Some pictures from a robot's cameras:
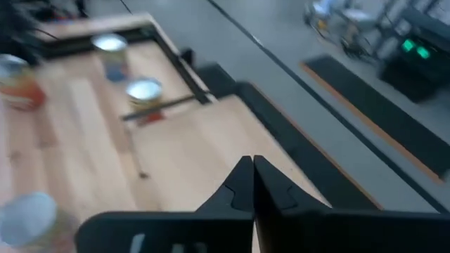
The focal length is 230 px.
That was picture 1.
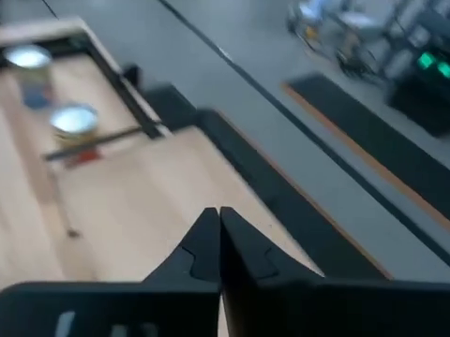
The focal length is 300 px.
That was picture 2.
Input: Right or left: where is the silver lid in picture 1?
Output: left
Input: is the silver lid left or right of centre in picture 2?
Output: left
